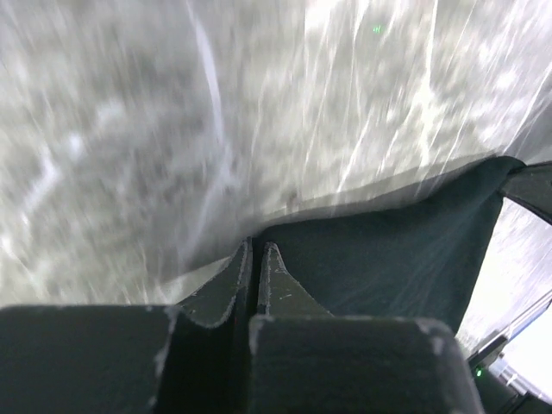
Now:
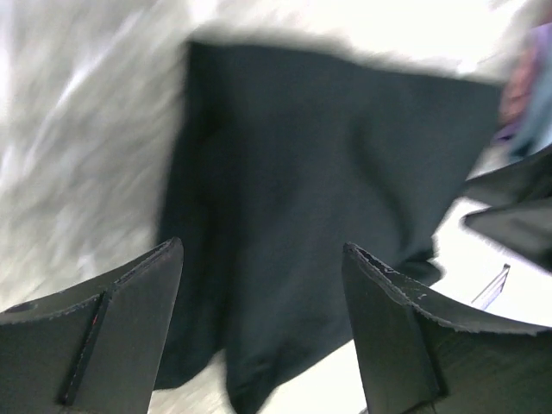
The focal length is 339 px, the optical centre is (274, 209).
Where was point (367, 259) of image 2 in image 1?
on the gripper
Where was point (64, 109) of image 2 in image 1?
[25, 222]
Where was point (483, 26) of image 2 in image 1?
out of view
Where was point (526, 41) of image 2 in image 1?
out of view
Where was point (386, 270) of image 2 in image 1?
on the gripper
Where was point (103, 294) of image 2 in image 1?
on the gripper
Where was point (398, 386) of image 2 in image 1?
on the gripper
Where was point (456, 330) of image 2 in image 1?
on the gripper
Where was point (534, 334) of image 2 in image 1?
on the gripper
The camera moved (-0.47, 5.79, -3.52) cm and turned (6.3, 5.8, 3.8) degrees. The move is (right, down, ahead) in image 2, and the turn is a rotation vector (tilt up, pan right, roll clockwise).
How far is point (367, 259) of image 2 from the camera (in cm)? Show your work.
Same point in image 1: it moves with the camera, so can't triangulate
Depth ~ 12.2 cm
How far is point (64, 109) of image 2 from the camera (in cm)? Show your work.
Same point in image 1: (25, 222)
Lens distortion: small
Without the rotation = (25, 222) rotated by (-6.3, -5.8, -3.8) degrees = (-33, 282)
Shift in y = 282 - 109 = 173 px
Pixels from centre = 282 - 209 = 73 px
Depth = (focal length * move down - pixels from centre * move ahead) / shift = (339 * 5.79 - 73 * (-3.52)) / 173 = (1962.81 - (-256.96)) / 173 = 2219.77 / 173 = 12.8 cm
